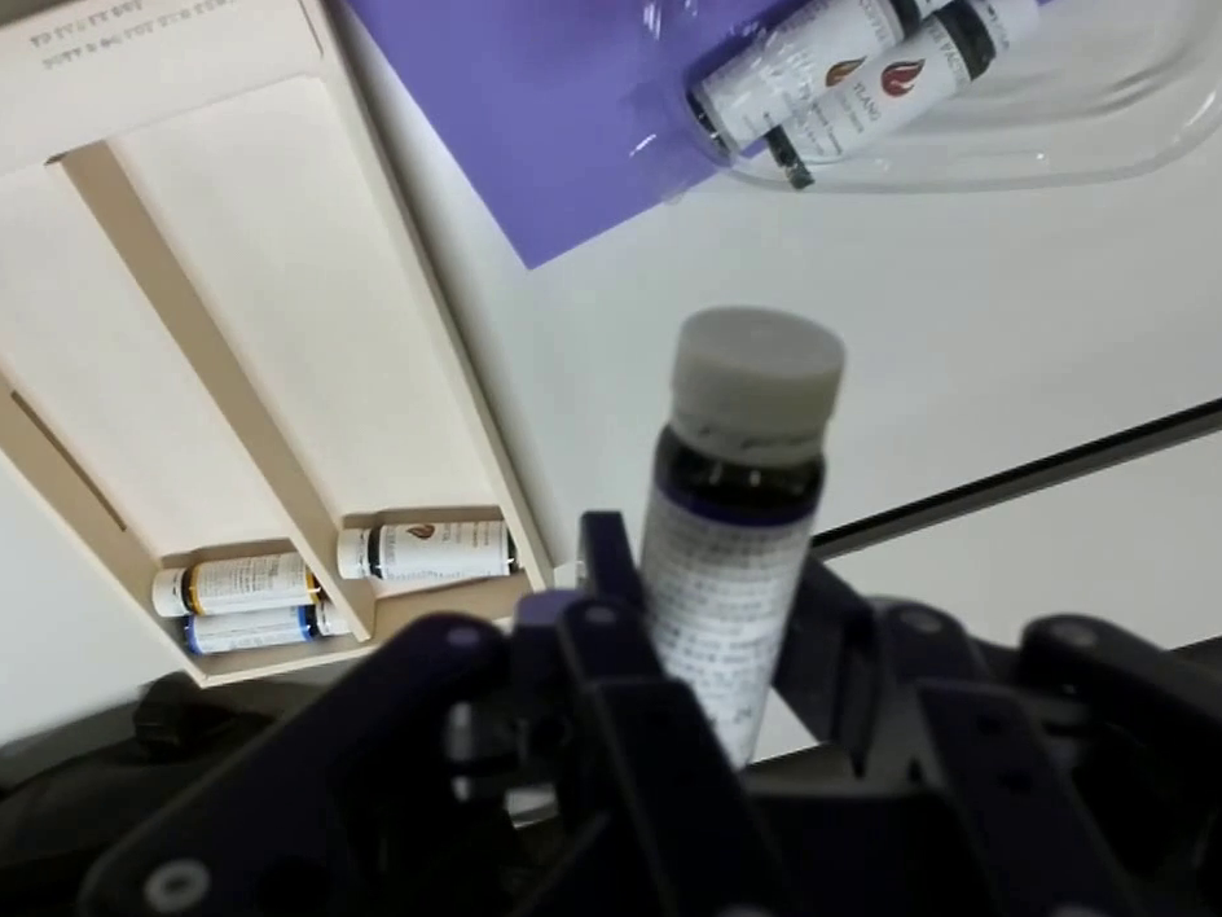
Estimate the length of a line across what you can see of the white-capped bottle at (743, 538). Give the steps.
Physical size ≈ 2.4 cm
Opposite edges: (644, 518), (808, 551)
Apparent size = sqrt((808 - 644)^2 + (551 - 518)^2) = 167 px
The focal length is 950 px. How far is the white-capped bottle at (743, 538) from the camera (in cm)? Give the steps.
Distance = focal length * physical size / apparent size = 950 * 2.4 / 167 = 13.7 cm
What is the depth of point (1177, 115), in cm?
31.1
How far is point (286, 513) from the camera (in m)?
0.390
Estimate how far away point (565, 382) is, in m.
0.378
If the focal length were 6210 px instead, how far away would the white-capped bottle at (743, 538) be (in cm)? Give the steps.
Distance = focal length * physical size / apparent size = 6210 * 2.4 / 167 = 89.2 cm
